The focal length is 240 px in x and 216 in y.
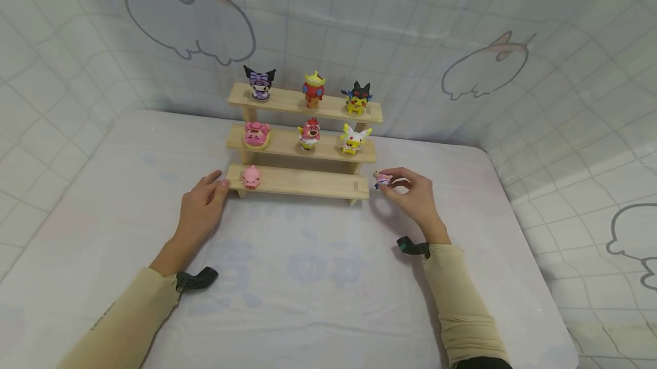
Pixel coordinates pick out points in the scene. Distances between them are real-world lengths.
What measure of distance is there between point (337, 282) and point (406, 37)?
528 mm

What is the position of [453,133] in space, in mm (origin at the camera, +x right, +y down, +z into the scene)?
(386, -175, 720)

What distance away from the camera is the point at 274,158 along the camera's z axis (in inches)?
22.66

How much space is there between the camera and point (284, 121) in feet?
2.081

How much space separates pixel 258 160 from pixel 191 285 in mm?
311

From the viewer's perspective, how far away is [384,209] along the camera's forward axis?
0.560 meters

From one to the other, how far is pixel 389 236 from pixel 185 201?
1.352ft

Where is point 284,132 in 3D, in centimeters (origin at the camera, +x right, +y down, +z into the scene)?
(-9.4, -12.2, 51.2)

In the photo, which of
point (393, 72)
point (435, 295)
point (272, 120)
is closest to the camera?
point (435, 295)

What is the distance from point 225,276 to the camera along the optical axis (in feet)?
1.424

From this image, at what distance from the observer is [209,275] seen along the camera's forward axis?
1.338 ft

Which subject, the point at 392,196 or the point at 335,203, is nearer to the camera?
the point at 392,196

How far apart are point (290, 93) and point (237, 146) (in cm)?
15.2

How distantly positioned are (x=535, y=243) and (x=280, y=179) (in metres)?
0.626

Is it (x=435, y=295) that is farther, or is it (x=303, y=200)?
(x=303, y=200)

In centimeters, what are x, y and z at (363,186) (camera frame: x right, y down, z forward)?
(7.9, 0.4, 52.8)

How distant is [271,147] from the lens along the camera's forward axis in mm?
480

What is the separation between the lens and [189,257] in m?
0.417

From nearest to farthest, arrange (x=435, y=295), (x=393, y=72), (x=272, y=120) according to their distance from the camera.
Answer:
1. (x=435, y=295)
2. (x=393, y=72)
3. (x=272, y=120)

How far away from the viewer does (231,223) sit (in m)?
0.489

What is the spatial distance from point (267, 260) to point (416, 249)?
0.287m

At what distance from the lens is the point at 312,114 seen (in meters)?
0.467

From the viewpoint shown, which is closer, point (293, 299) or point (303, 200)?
point (293, 299)
